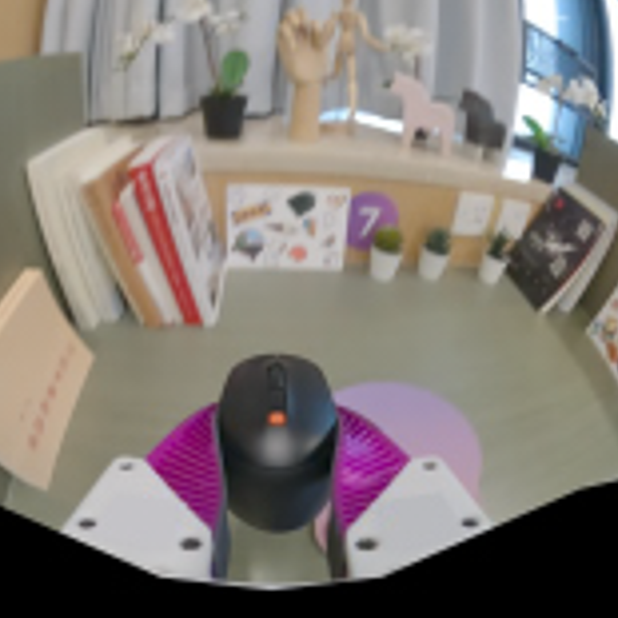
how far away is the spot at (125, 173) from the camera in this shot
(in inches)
15.3 inches

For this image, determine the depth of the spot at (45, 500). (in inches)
9.7 inches

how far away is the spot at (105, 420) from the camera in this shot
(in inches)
13.8 inches

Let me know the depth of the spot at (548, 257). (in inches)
23.9 inches

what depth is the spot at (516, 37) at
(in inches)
26.4 inches

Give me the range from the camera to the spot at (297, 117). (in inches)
21.5 inches

